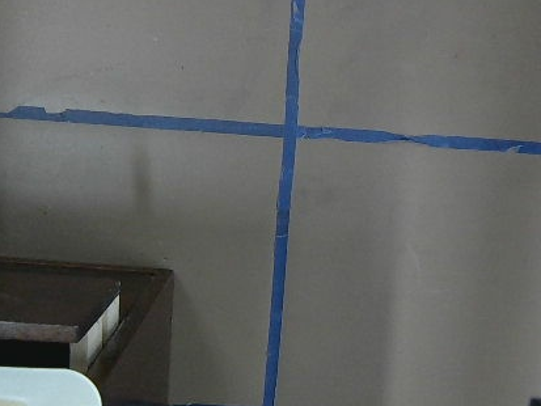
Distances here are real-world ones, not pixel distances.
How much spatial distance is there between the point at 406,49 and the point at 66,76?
0.859 feet

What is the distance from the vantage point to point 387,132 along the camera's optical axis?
47.6 centimetres

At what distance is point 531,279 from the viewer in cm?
49.7

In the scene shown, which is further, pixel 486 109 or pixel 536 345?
pixel 536 345

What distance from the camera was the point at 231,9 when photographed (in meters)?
0.46

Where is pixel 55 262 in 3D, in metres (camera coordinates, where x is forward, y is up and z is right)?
(0.495, -0.048, -0.172)

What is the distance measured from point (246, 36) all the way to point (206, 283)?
0.654 feet

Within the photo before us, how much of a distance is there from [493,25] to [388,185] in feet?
0.48

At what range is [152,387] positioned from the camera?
445mm

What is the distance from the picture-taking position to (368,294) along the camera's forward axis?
0.50 metres

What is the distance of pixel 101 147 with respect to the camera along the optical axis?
481 mm

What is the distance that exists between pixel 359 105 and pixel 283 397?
252mm

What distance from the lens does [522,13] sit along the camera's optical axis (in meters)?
0.46

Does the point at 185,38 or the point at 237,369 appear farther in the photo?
the point at 237,369

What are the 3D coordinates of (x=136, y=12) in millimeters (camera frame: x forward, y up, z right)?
(461, 144, -100)

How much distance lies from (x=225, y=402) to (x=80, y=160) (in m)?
0.23

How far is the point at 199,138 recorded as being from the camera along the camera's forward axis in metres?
0.48

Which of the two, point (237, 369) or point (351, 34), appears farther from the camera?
point (237, 369)

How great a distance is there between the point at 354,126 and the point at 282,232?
0.10 m

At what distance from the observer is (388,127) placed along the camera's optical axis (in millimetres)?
475

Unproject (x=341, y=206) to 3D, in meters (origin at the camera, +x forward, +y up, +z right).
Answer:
(0.487, -0.003, 0.057)
